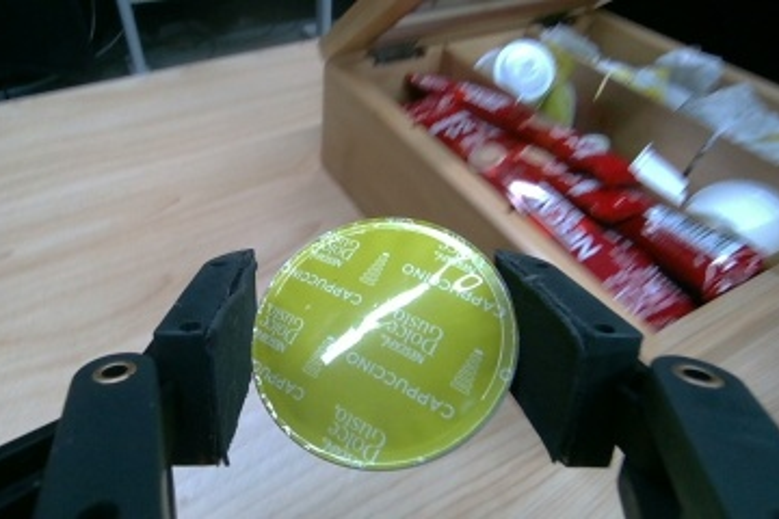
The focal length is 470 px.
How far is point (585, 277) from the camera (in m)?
0.168
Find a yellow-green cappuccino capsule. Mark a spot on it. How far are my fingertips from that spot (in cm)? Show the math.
Where the fingertips would meet: at (366, 290), depth ≈ 11.4 cm
Yellow-green cappuccino capsule: at (386, 342), depth ≈ 8.0 cm
Ahead = object depth - fingertip depth = 8.0 - 11.4 = -3.4 cm
Right of the fingertips ≈ 0.1 cm
Down from the fingertips ≈ 0.7 cm
Total distance = sqrt(ahead^2 + right^2 + down^2) = sqrt((-3.4)^2 + 0.1^2 + 0.7^2) = 3.5 cm
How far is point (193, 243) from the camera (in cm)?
27.5
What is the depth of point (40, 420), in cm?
20.2
